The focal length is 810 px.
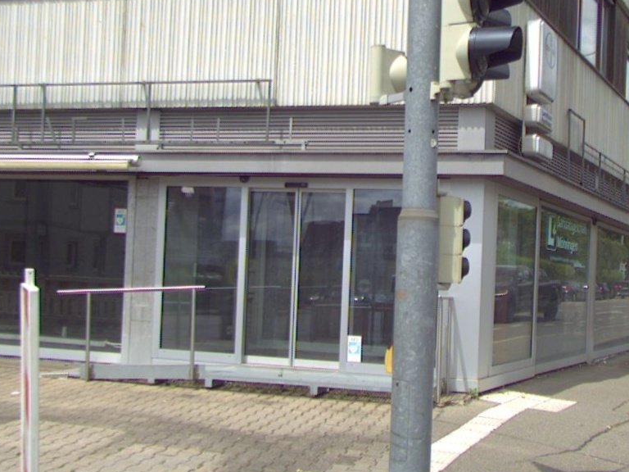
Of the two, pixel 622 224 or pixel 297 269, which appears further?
pixel 622 224

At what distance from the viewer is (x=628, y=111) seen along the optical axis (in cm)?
1449

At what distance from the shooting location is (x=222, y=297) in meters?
9.73

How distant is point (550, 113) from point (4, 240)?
36.4 feet

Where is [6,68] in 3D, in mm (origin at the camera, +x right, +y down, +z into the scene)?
(-3906, -2044, 10588)

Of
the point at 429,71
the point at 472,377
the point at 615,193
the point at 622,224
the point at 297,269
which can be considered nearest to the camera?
the point at 429,71

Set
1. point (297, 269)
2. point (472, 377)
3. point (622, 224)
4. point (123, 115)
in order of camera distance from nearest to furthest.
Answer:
point (472, 377) → point (297, 269) → point (123, 115) → point (622, 224)

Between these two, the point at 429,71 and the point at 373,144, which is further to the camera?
the point at 373,144

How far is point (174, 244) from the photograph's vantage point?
33.2 feet

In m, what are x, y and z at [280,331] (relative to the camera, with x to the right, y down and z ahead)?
(-0.53, 1.49, 13.17)

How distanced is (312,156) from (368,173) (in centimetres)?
67

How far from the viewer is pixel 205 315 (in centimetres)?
989

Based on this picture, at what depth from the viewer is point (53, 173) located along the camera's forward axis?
10452 mm

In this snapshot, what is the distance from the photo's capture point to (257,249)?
9.74m

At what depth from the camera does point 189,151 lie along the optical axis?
31.4 ft

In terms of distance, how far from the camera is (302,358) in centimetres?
946

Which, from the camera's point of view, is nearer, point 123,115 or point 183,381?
point 183,381

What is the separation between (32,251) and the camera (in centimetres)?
1673

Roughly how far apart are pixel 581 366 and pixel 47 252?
1120 centimetres

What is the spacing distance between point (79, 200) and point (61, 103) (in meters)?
8.60

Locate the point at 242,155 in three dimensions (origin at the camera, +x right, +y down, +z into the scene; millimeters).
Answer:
(-819, -887, 9401)

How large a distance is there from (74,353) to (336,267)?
39609mm

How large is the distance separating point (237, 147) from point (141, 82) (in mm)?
1620
